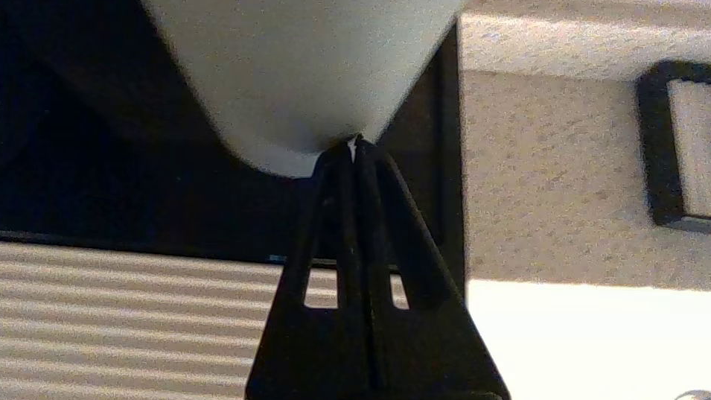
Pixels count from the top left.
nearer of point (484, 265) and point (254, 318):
point (254, 318)
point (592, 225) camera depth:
9.7 inches
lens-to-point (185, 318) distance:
5.5 inches
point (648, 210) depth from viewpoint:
9.9 inches
